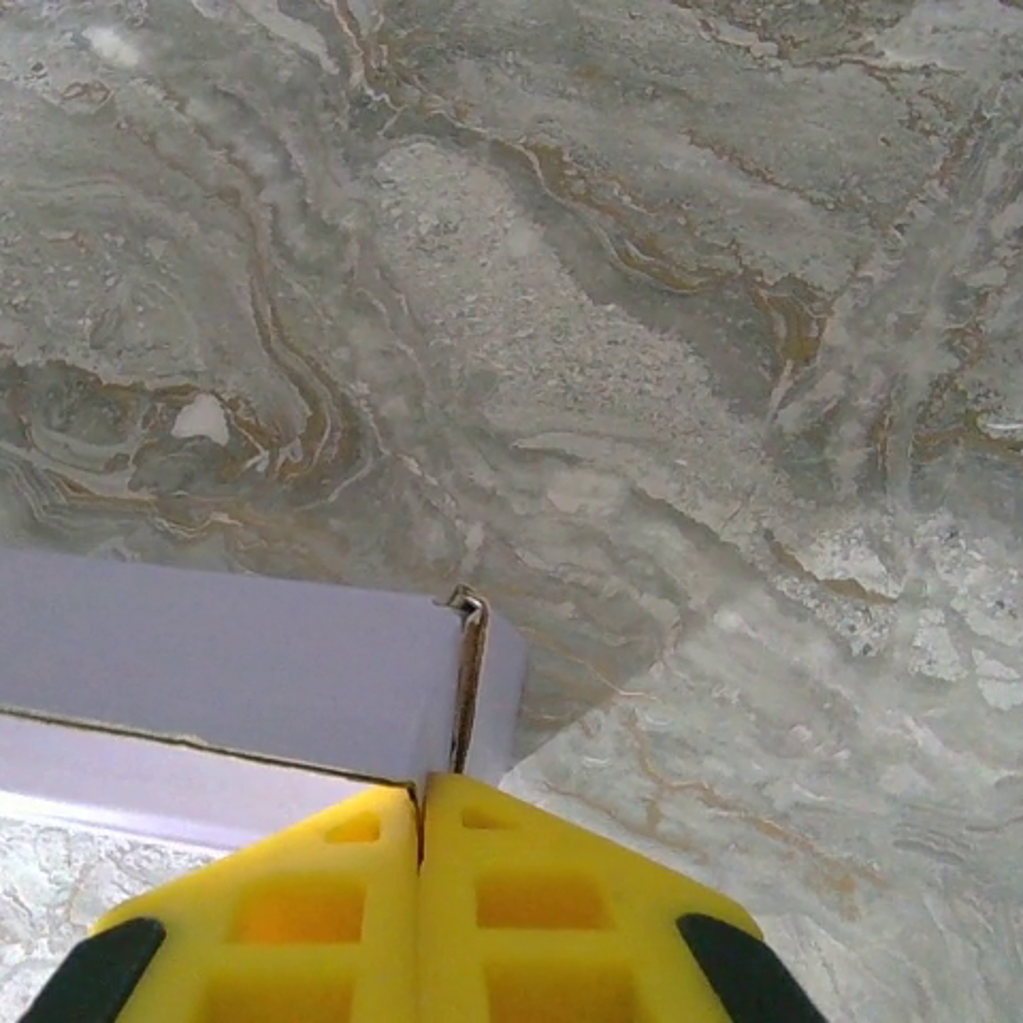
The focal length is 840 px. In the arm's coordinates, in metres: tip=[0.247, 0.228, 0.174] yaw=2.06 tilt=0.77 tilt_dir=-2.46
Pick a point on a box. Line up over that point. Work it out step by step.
Box: at (197, 708)
Going straight down, the gripper lands at: (523, 798)
Gap right in the picture ≈ -0.027 m
Gap up in the picture ≈ 0.015 m
Picture right, in the arm's axes = (cos(yaw), sin(yaw)) = (cos(2.06), sin(2.06)) = (-0.470, 0.883)
Picture up, in the arm's axes = (-sin(yaw), cos(yaw)) = (-0.883, -0.470)
Move = gap right × picture right + gap up × picture up = -0.027 × (-0.470, 0.883) + 0.015 × (-0.883, -0.470) = (-0.001, -0.031) m
Target = tip + move = (0.247, 0.228) + (-0.001, -0.031) = (0.246, 0.197) m
Distance to move = √((-0.001)² + (-0.031)²) = 0.031 m
Lined up to begin with (within 0.02 m)? 0.031 ≥ 0.02, so no
